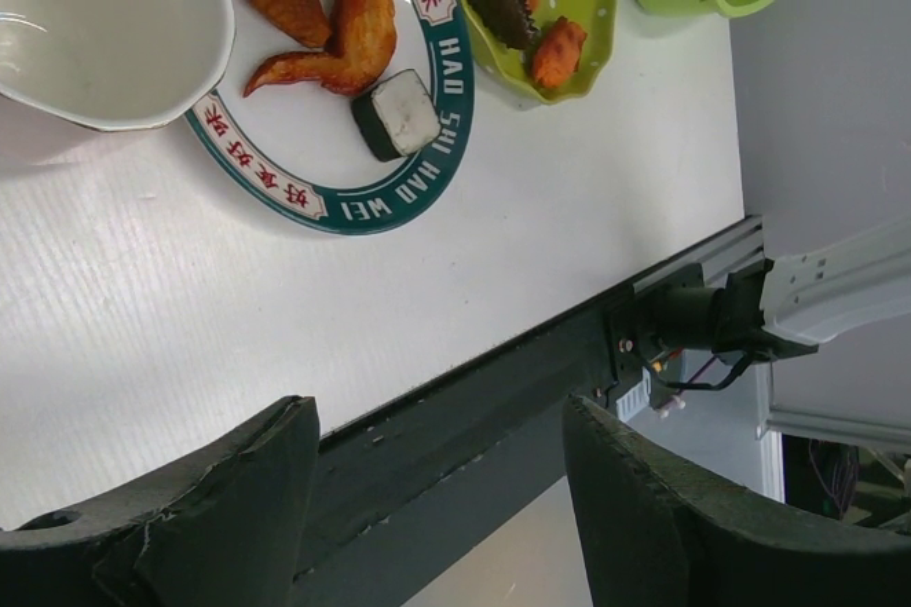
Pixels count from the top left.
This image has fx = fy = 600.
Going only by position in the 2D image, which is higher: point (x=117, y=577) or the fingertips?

the fingertips

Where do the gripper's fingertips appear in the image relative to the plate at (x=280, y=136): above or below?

below

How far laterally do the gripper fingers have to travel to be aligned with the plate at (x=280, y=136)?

8.8 cm to the left

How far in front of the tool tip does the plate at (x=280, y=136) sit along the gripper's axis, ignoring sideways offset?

20.4 cm

